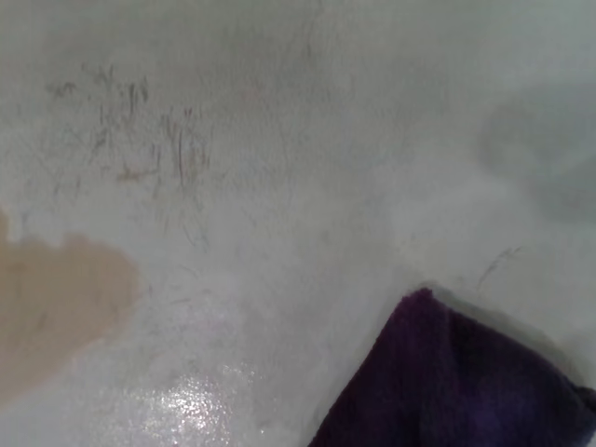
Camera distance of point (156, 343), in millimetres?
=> 208
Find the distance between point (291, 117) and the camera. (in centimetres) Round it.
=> 21
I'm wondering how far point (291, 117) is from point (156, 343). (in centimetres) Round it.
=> 10
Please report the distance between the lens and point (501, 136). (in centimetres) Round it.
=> 21
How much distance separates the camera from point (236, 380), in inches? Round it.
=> 8
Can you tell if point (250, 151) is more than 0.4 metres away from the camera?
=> no
